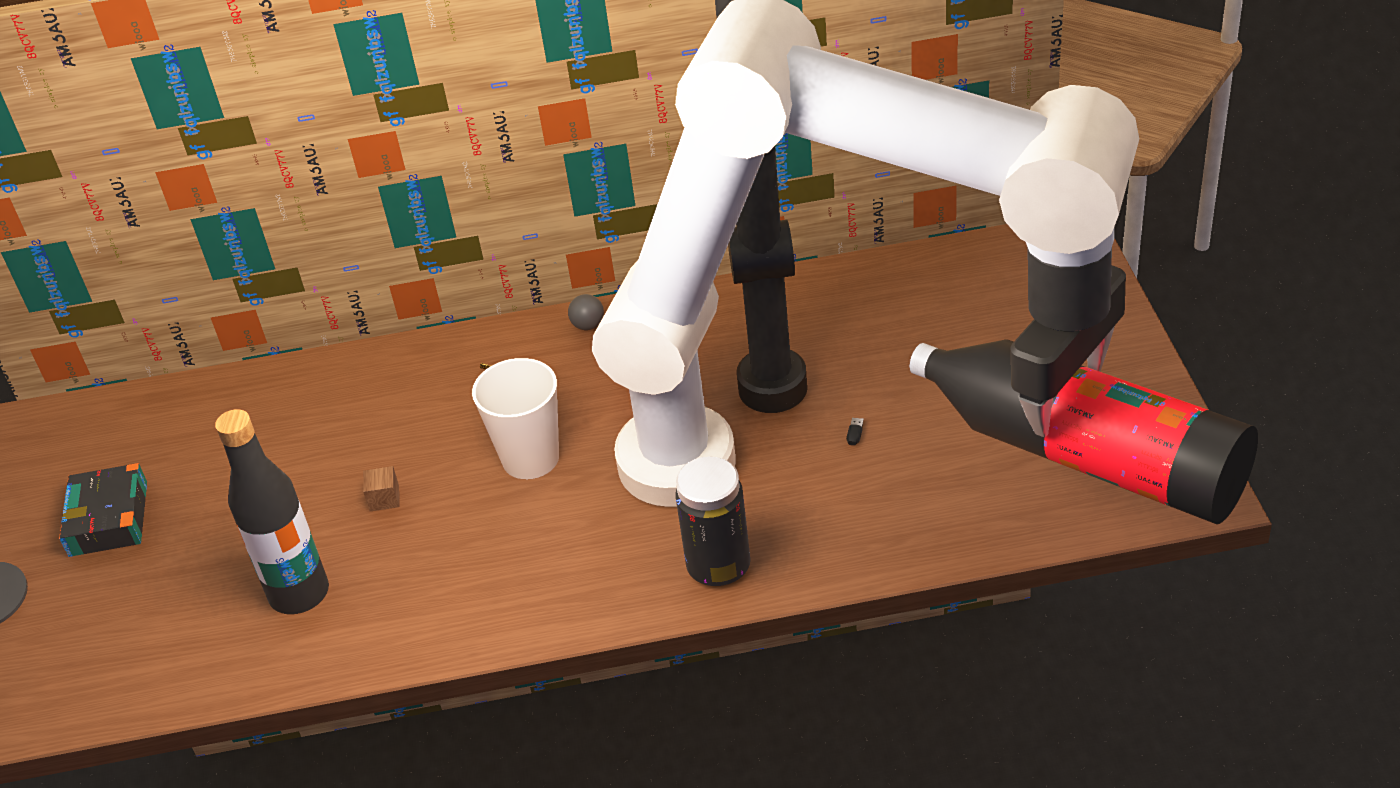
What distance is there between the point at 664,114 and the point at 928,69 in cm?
31.6

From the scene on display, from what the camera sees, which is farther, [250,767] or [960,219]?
[250,767]

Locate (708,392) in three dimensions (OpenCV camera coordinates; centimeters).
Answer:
(0.9, -0.2, 185.0)

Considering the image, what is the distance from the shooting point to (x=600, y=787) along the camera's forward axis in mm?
2598

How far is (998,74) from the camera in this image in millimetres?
2089

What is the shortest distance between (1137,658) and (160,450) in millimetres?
1520

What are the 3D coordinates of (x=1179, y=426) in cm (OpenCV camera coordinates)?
(39.9, 2.7, 145.9)

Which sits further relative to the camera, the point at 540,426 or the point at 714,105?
the point at 540,426

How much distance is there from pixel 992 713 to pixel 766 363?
1.051 m

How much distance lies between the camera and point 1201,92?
2.932m

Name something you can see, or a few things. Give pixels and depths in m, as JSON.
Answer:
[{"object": "plug", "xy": [855, 431], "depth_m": 1.774}, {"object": "bottle", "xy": [1104, 429], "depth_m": 1.486}]

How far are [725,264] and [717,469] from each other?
2.172 feet

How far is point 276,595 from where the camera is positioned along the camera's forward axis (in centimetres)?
166.4

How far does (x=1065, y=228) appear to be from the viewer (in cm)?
135.7

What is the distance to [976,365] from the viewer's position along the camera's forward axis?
5.110ft

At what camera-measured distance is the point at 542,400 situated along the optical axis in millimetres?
1784

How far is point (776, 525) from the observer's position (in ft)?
5.595

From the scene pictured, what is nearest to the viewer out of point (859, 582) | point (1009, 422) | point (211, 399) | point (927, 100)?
point (927, 100)
